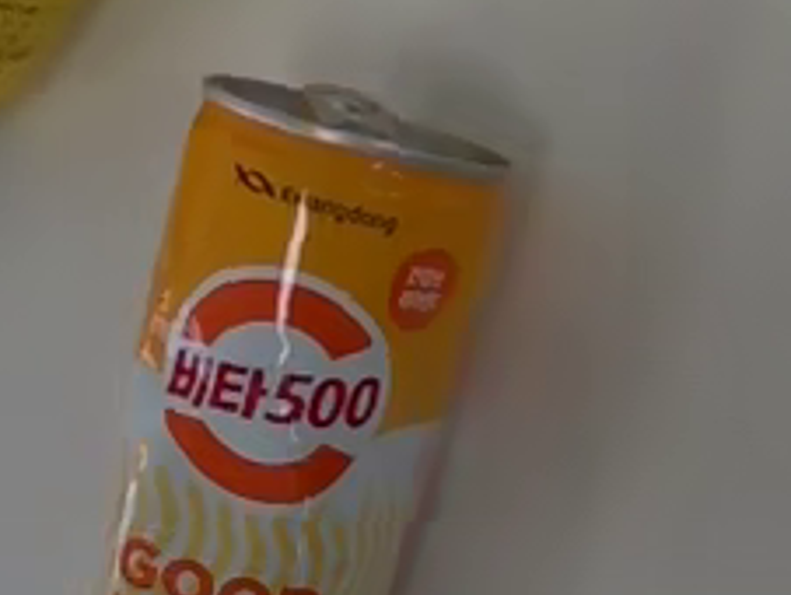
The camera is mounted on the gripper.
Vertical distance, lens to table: 21.9 cm
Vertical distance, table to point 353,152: 4.9 cm
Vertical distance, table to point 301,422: 4.9 cm
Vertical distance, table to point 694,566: 0.0 cm
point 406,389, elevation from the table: 3.5 cm
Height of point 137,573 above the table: 5.4 cm
